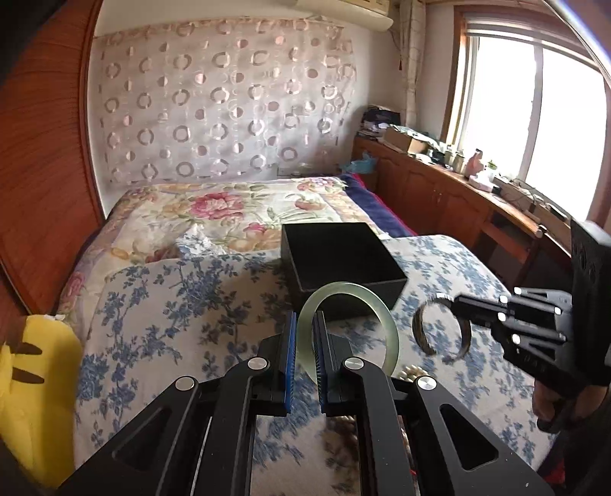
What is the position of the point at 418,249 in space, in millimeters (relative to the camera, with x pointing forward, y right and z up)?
(407, 214, 19)

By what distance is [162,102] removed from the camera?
4.262 feet

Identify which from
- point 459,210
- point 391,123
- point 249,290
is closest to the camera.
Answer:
point 249,290

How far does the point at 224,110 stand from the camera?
1559 mm

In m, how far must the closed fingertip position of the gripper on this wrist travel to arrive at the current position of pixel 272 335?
0.125

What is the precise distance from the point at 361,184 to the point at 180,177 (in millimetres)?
1514

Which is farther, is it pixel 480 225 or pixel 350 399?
pixel 480 225

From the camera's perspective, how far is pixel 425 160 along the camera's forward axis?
57.44 inches

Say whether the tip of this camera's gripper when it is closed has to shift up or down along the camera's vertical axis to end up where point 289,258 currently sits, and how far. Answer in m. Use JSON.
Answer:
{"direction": "up", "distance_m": 0.036}

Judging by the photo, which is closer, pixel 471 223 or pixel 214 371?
pixel 214 371

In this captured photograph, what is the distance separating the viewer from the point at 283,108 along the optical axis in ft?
5.618

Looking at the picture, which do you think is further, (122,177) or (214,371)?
(122,177)

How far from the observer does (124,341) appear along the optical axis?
0.200 m

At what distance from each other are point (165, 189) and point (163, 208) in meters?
0.209

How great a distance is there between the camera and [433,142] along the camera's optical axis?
1.497 meters

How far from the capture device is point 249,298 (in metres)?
0.282

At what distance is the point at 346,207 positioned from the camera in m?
1.189

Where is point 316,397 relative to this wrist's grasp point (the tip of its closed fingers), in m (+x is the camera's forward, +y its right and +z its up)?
(0.061, 0.011, -0.094)

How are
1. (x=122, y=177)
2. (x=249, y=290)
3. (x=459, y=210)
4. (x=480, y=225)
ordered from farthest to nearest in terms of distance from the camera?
(x=122, y=177) > (x=459, y=210) > (x=480, y=225) > (x=249, y=290)

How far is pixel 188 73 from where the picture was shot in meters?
1.238

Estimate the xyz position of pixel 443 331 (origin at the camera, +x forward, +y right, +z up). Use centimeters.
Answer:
(26.2, 18.2, -9.5)

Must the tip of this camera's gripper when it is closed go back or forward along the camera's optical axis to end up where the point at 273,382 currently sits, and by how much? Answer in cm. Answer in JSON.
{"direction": "back", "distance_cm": 6.3}

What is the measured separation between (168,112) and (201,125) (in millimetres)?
321

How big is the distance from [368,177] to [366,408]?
201.5 cm

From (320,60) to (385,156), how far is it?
41.36 inches

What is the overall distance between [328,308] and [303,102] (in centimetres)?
205.0

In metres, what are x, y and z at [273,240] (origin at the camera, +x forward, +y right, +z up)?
(0.862, -0.119, 0.071)
